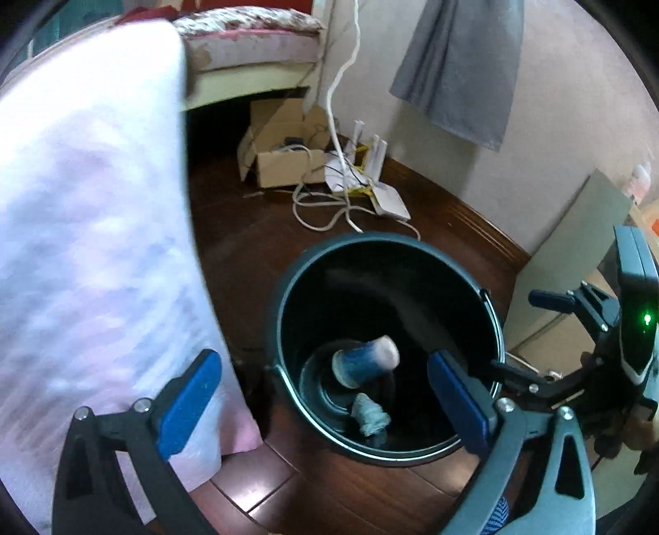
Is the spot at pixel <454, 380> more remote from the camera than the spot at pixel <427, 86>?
No
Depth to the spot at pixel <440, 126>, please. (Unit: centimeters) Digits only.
45.2
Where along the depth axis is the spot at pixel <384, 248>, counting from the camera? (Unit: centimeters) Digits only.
30.0
